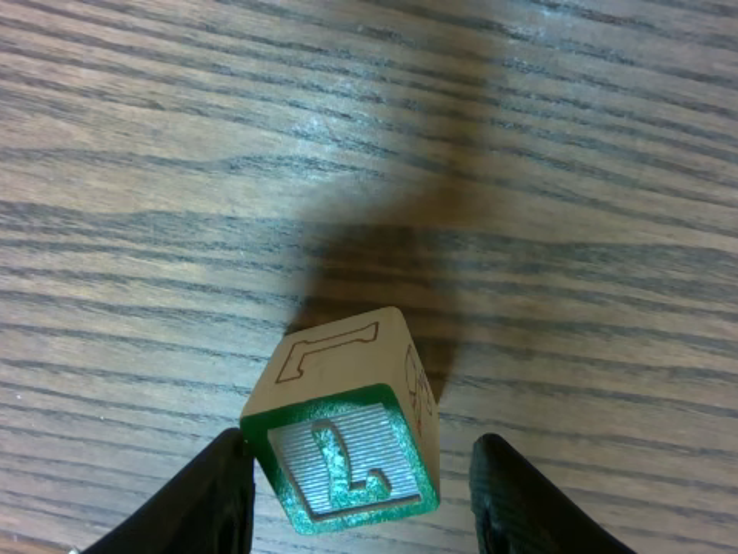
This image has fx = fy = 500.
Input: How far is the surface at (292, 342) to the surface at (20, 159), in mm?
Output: about 68 mm
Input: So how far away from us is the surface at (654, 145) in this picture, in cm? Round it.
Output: about 9 cm
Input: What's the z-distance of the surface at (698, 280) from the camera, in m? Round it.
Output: about 0.10 m
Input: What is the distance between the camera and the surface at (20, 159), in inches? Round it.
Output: about 4 in
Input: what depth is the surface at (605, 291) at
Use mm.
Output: about 102 mm
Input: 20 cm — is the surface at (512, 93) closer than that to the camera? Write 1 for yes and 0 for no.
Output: 1
